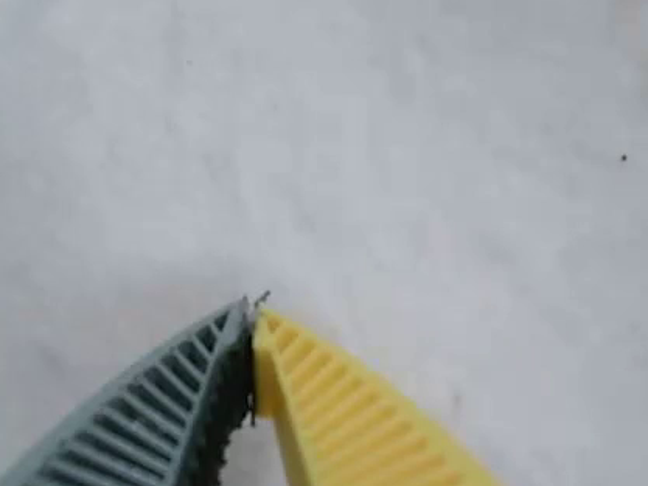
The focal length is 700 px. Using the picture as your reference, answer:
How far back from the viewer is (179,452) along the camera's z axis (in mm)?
93

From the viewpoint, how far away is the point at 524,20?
141 mm

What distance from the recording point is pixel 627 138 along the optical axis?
0.136 m

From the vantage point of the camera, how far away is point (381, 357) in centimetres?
13.7

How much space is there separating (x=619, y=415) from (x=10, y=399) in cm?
11.9

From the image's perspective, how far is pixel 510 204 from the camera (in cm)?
13.7

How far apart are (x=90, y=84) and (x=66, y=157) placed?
0.68 inches

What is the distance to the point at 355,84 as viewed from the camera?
0.144 metres

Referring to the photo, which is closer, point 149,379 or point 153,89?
point 149,379

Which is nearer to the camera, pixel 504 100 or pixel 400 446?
pixel 400 446

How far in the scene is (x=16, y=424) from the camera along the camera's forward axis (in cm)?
14.6

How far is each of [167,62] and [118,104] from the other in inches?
0.55

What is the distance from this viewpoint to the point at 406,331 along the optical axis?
13.7 cm

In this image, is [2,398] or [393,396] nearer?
[393,396]

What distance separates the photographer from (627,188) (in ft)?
0.443

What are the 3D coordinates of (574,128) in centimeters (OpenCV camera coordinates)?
(4.8, -2.2, 13.7)

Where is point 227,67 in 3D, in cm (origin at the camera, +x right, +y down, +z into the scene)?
(-2.1, -3.8, 14.8)

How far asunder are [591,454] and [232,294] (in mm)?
72

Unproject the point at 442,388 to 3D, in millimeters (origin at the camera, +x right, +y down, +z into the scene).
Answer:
(22, 27, 135)

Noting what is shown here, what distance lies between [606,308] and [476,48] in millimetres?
56
